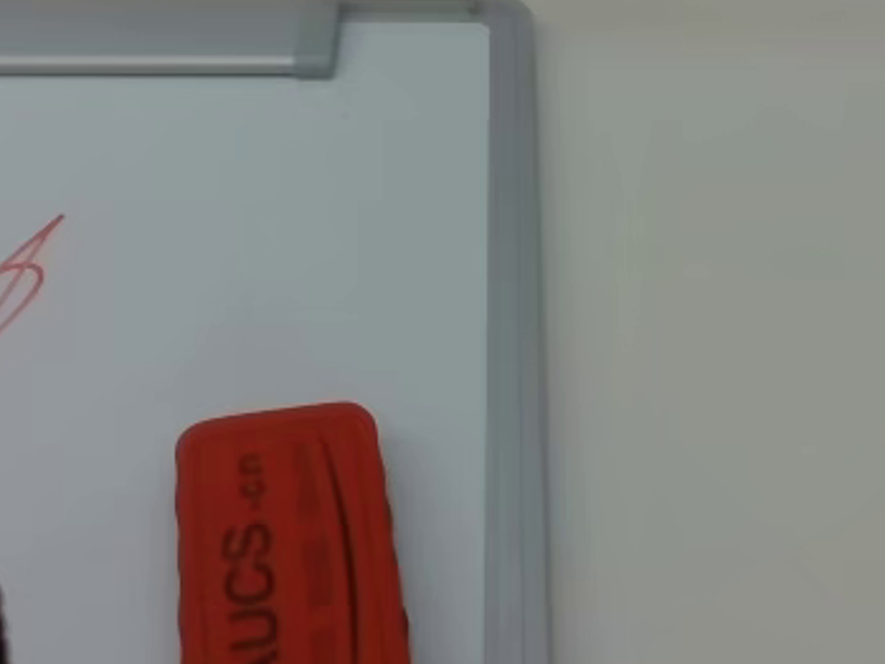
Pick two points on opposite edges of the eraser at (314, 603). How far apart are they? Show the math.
Physical size ≈ 5.4 cm
Endpoints: (179, 621), (400, 593)
Size in the image = √((400 − 179)² + (621 − 593)²) = 223 px
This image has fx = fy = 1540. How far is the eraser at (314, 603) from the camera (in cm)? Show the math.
Depth = focal length × physical size ÷ size in the image = 1540 × 5.4 ÷ 223 = 37.3 cm
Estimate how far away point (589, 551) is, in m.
0.426
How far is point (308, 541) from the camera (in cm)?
39.1
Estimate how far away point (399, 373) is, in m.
0.463
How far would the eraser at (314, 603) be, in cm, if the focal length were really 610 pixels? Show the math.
Depth = focal length × physical size ÷ size in the image = 610 × 5.4 ÷ 223 = 14.8 cm
